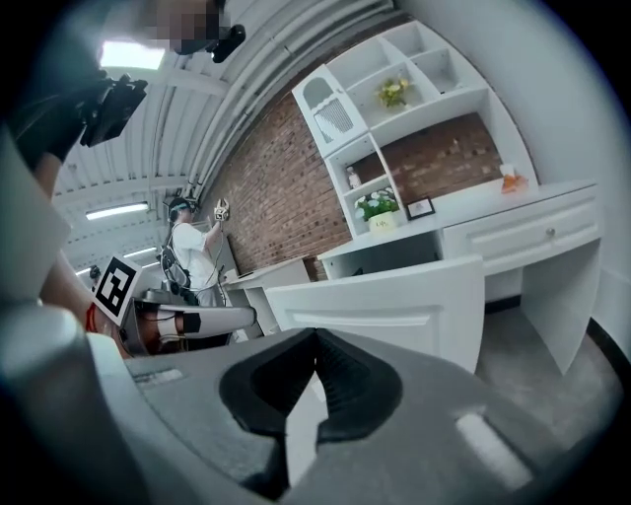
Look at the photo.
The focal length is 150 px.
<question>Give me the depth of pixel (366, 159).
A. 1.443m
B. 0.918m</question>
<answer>B</answer>
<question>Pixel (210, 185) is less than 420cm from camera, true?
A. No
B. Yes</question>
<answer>B</answer>
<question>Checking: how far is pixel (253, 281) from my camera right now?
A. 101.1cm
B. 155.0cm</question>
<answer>A</answer>
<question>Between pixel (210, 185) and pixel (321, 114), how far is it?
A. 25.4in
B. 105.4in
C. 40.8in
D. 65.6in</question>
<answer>B</answer>
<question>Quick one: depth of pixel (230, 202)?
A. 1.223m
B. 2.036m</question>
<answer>B</answer>
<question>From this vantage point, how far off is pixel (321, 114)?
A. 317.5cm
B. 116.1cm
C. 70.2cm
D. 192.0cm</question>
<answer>C</answer>
